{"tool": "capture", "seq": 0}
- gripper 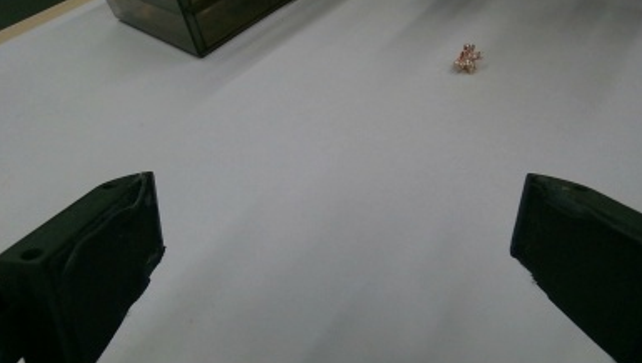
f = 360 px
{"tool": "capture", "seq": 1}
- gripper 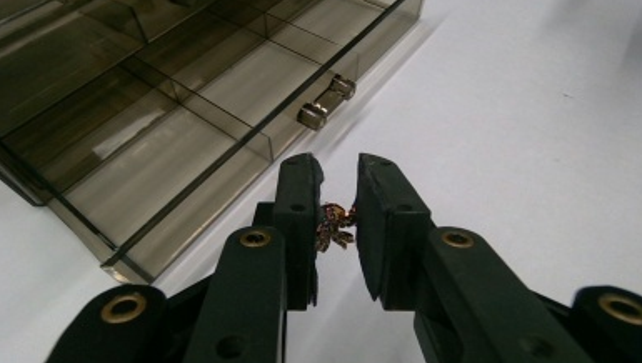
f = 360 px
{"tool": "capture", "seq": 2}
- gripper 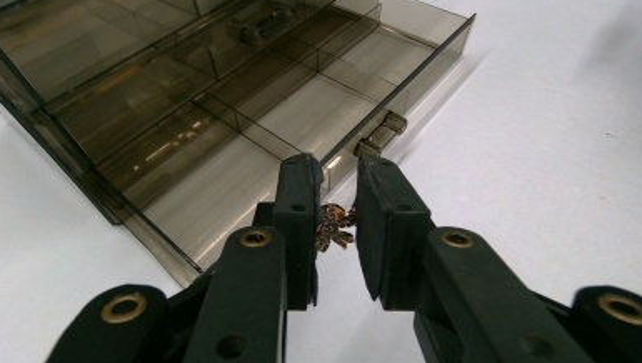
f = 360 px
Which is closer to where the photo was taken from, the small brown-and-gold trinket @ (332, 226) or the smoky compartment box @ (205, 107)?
the small brown-and-gold trinket
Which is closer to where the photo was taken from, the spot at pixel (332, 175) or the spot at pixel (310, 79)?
the spot at pixel (332, 175)
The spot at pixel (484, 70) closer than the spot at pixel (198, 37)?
no
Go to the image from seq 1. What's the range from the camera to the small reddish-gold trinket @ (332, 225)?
0.097 m
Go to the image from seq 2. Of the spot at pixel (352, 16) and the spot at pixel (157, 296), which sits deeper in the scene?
the spot at pixel (352, 16)
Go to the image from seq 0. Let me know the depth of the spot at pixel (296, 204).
0.180 m
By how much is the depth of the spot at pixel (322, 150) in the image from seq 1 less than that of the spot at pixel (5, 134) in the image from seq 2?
0.048 m
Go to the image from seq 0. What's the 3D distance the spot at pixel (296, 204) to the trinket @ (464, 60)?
0.144 m
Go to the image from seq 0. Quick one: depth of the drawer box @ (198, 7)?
0.256 m
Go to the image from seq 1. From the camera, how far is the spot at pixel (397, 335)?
0.127 m
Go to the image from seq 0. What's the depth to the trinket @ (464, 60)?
0.230 m
